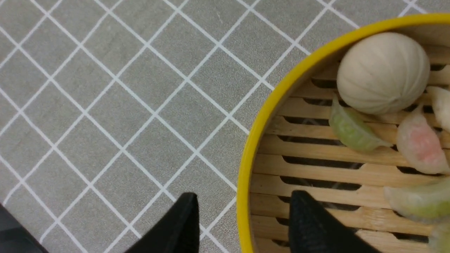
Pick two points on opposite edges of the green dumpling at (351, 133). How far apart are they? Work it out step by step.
Real size ~ 1.9 cm
Edges: (343, 143), (362, 121)
Apparent size = sqrt((362 - 343)**2 + (143 - 121)**2) = 29 px
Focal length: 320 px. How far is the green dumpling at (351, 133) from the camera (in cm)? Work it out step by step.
Depth = focal length * real size / apparent size = 320 * 1.9 / 29 = 21.0 cm
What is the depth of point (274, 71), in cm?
26.0
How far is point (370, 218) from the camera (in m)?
0.21
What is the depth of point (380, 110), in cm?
19.2
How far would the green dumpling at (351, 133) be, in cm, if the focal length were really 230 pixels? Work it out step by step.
Depth = focal length * real size / apparent size = 230 * 1.9 / 29 = 15.1 cm
